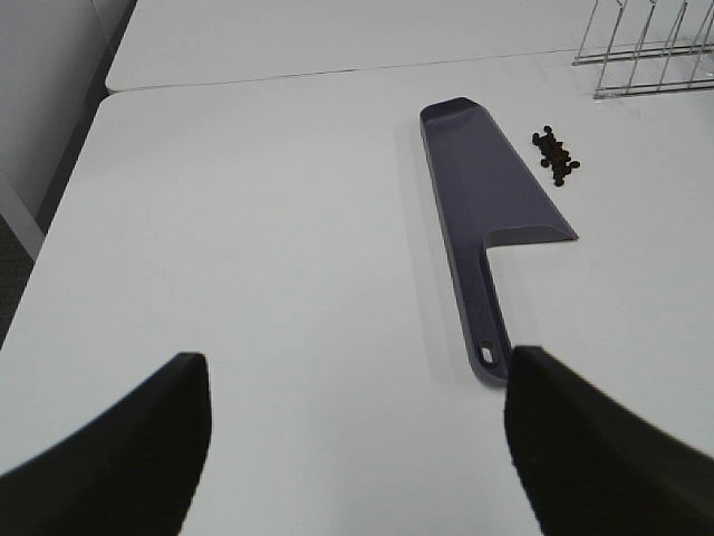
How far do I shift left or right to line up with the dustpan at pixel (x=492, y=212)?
129 mm right
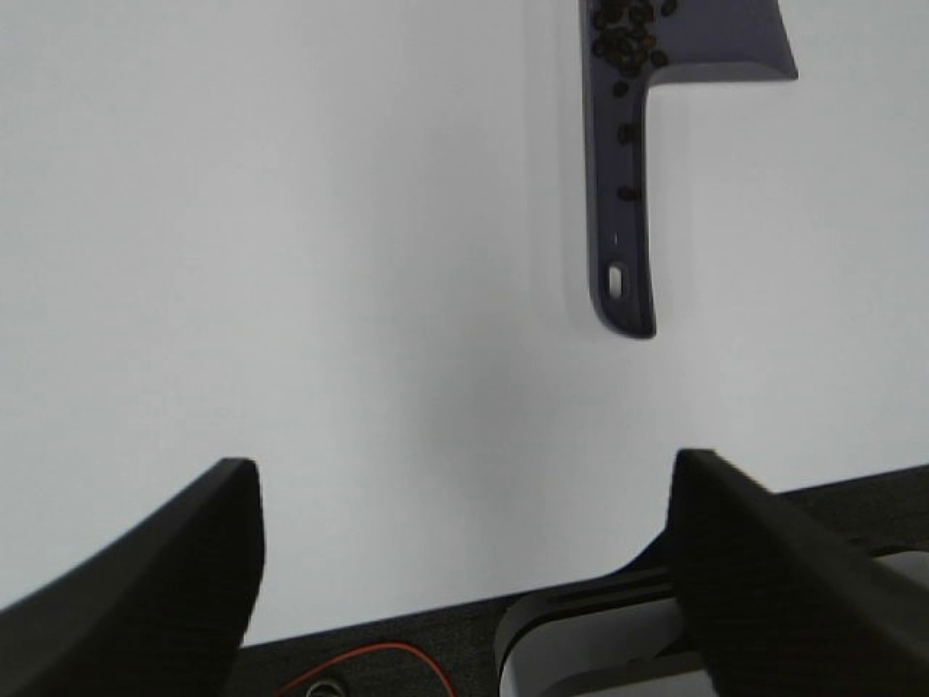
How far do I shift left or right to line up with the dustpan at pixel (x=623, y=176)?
91 mm right
